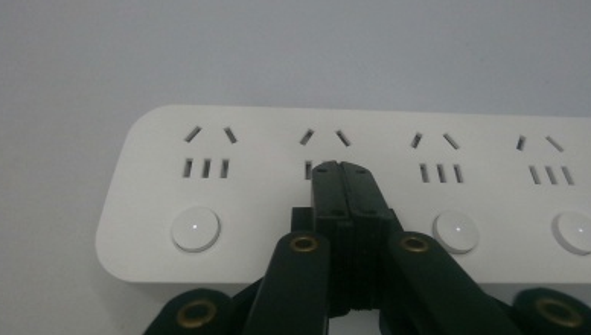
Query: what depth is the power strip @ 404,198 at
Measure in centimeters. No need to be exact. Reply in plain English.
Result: The power strip @ 404,198 has a depth from the camera of 11cm.
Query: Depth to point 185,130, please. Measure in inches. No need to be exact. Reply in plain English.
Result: From the lens, point 185,130 is about 5in away.
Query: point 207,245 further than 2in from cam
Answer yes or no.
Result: Yes.
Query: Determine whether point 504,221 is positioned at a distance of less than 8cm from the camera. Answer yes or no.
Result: No.
